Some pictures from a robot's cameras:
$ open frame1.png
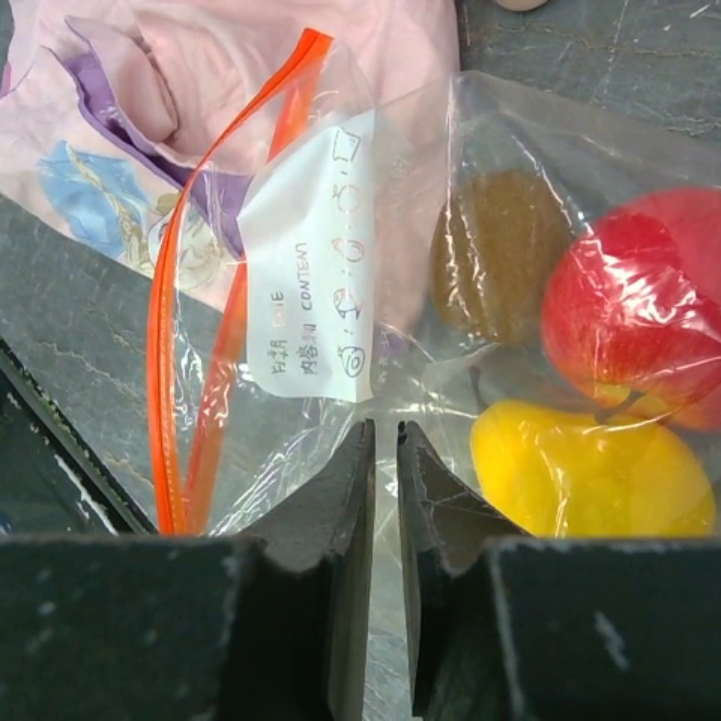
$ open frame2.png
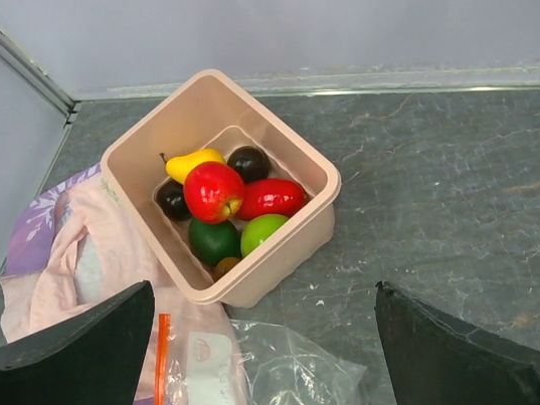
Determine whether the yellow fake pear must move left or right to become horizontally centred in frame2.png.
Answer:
Right
